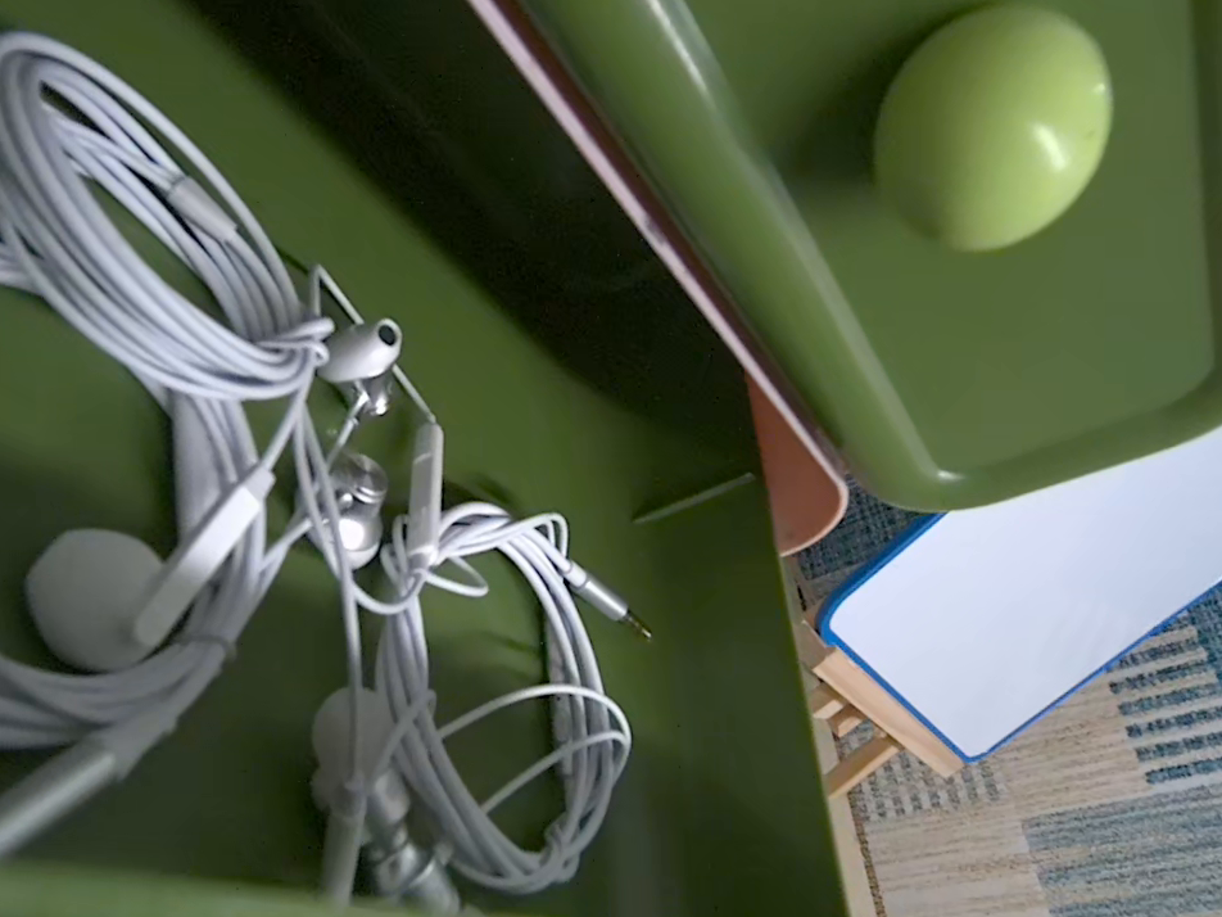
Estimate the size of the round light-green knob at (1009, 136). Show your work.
Real span ≈ 2.3 cm
Endpoints: (910, 58), (1081, 192)
Span in the image = √((1081 − 910)² + (192 − 58)²) = 217 px
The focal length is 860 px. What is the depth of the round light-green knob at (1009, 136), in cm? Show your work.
Depth = focal length × real span / span in the image = 860 × 2.3 / 217 = 9.1 cm
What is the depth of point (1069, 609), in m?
0.476
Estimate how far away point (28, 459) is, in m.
0.113
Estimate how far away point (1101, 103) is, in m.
0.090
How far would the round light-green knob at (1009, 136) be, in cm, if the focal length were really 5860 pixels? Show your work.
Depth = focal length × real span / span in the image = 5860 × 2.3 / 217 = 62.1 cm
